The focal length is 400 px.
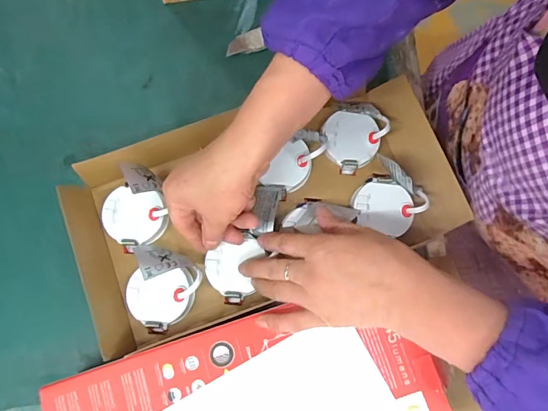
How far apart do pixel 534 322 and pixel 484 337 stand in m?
0.03

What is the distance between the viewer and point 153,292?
375 mm

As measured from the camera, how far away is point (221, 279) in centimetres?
37.8

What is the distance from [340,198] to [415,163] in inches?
3.47

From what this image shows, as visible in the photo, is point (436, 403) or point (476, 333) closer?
point (476, 333)

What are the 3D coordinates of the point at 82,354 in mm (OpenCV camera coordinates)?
(-188, 147, 391)

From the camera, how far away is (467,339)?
25.6cm

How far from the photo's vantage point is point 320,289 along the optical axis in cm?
30.4

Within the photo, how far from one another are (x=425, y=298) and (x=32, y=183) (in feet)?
1.32

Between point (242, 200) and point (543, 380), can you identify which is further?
point (242, 200)

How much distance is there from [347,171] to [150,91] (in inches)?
9.35

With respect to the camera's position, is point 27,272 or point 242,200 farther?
point 27,272

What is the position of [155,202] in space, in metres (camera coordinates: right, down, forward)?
(-0.118, -0.003, 0.393)

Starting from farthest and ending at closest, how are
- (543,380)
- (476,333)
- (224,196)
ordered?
(224,196) > (476,333) > (543,380)

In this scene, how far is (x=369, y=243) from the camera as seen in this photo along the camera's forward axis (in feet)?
0.99

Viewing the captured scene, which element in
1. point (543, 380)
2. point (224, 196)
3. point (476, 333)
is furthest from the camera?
point (224, 196)

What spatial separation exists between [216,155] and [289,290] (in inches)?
4.88

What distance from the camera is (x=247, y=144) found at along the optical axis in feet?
0.92

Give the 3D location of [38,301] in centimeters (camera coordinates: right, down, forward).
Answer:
(-24.1, 9.8, 40.6)

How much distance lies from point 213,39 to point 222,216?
10.06 inches

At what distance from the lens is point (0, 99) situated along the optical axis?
0.44 metres

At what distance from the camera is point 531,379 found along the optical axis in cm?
22.6

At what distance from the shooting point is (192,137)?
1.285 feet
